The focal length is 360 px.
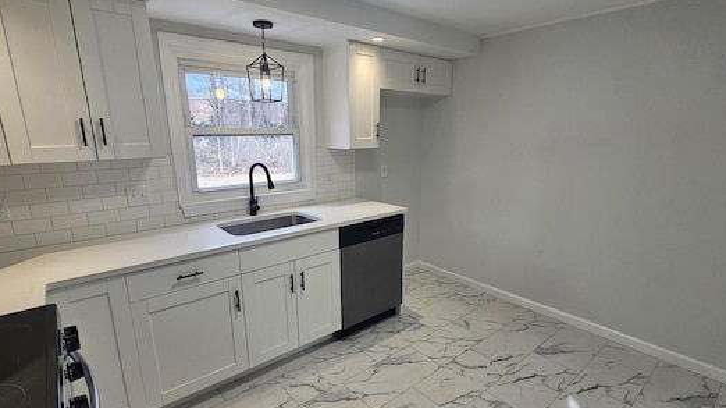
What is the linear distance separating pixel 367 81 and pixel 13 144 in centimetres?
212

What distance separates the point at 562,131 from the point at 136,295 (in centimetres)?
299

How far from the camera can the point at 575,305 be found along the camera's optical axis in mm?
2858

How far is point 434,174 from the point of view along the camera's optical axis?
3.81m

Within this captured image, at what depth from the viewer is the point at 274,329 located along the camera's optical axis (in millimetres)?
2272

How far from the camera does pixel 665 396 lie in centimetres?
209

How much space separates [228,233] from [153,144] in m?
0.71

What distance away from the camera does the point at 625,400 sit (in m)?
2.06

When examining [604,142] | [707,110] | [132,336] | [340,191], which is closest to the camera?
[132,336]

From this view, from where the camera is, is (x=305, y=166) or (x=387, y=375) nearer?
(x=387, y=375)

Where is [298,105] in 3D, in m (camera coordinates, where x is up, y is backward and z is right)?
(0.79, -2.93, -0.51)

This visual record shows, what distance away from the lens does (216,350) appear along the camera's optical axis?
2.04 m

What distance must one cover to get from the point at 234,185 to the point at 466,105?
86.2 inches

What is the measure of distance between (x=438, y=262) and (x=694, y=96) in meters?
2.47

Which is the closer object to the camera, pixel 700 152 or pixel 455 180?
pixel 700 152

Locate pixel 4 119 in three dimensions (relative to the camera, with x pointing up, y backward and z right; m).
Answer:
(0.37, -1.61, -1.57)

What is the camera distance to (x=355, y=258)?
2608 millimetres

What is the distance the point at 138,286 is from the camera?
1.75m

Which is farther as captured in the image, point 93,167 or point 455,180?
point 455,180

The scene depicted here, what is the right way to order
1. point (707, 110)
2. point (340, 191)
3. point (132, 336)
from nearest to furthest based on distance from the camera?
1. point (132, 336)
2. point (707, 110)
3. point (340, 191)

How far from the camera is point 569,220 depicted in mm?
2815

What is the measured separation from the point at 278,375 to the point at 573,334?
86.9 inches

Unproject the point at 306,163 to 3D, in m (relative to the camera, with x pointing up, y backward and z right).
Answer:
(0.33, -3.01, -0.46)
